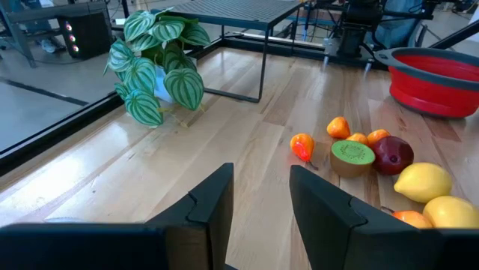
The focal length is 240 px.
If the halved kiwi tows the plant behind it, which way is the pair heading in the image, right or left?
right
In the camera view, does sliding the plant toward the halved kiwi mean moving it right or left?
right
With the gripper at the image centre, which of its sides is less likely to bump the dark red fruit near [391, 149], left or right?
left
If y counts upward from the bottom of the image, does max(y of the plant, y of the dark red fruit near [391, 149]) equal the y of the plant?
yes
